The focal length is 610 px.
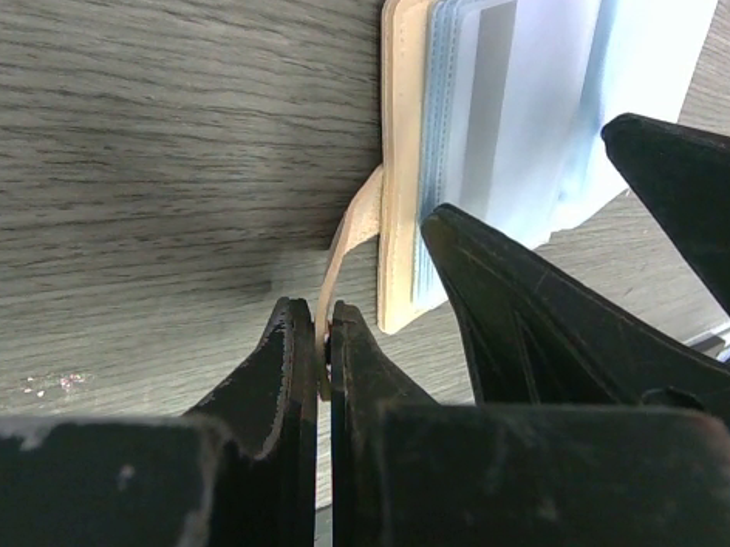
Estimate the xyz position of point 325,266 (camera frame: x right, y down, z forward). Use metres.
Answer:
(-0.010, -0.002, 0.149)

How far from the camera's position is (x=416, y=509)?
0.109ft

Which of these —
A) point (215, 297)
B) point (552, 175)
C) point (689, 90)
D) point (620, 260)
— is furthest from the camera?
point (620, 260)

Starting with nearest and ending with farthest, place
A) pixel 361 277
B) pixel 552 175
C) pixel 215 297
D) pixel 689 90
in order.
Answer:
pixel 215 297 < pixel 361 277 < pixel 552 175 < pixel 689 90

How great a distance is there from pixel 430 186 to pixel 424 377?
9.3cm

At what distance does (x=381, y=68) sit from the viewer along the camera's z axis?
5.41 inches

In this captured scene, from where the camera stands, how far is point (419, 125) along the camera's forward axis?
149mm

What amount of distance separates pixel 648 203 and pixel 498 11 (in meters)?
0.089

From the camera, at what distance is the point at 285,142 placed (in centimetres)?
13.0

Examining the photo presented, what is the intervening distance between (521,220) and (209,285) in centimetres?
10.8

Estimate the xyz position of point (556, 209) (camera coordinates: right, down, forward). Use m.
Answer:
(0.067, -0.023, 0.215)

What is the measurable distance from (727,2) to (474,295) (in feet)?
0.608

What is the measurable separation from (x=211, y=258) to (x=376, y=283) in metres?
0.060

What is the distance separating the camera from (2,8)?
0.271 ft

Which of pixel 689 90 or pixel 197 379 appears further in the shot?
pixel 689 90

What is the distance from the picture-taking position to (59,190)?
0.102m

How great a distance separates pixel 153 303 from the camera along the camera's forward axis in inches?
5.06

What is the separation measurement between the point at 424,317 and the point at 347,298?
4.3 centimetres

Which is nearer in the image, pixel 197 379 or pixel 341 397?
pixel 341 397

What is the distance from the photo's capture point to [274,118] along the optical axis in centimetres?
12.5

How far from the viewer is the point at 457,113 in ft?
0.498

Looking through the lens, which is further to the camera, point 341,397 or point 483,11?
point 483,11

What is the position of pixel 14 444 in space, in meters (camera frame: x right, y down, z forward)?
(-0.019, 0.009, 0.033)
